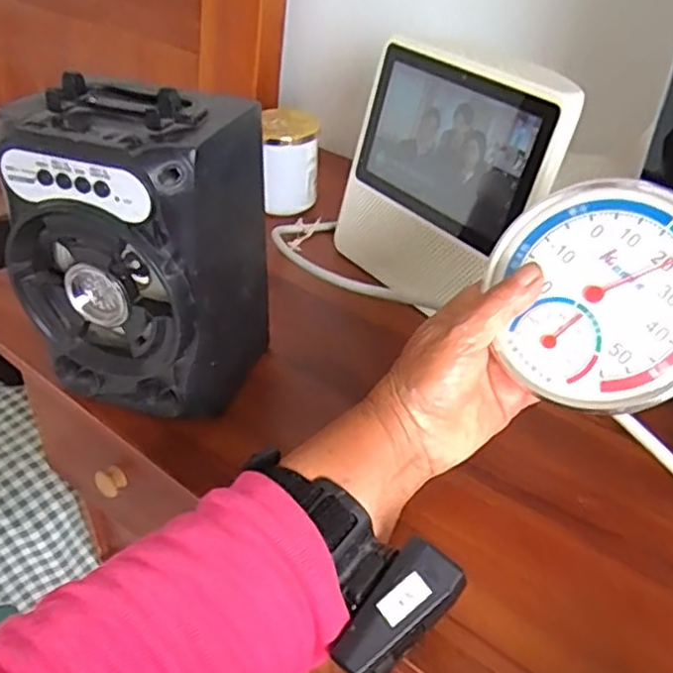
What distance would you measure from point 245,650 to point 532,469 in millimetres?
217

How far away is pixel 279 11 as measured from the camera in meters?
0.743

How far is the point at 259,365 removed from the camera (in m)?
0.502

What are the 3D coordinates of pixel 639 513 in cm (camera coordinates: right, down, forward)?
(18.0, 10.5, 41.3)

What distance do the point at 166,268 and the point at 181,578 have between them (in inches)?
6.76

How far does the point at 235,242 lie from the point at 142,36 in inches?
23.26

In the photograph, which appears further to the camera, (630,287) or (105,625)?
(630,287)

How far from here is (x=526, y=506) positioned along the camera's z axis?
1.340 ft

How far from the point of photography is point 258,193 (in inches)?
17.18

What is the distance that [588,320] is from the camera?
367mm

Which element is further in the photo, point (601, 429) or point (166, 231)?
point (601, 429)

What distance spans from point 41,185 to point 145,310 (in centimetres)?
8.7

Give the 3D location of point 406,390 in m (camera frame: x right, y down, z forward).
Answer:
(0.037, 0.028, 0.366)

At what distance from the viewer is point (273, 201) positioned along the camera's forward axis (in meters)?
0.661

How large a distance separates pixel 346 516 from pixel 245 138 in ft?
0.732

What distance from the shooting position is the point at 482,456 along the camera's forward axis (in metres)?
0.423

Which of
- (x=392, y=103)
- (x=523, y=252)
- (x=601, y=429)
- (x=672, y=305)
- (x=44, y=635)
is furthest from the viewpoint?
(x=392, y=103)

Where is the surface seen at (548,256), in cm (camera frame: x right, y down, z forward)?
(11.6, -4.4, 38.3)

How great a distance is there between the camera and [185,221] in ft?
1.230

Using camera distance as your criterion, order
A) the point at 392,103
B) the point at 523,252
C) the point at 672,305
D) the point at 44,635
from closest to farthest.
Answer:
the point at 44,635 → the point at 672,305 → the point at 523,252 → the point at 392,103

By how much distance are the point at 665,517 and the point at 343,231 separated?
34.8cm

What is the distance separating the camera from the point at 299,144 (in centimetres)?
63.4

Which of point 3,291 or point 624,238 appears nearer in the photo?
point 624,238
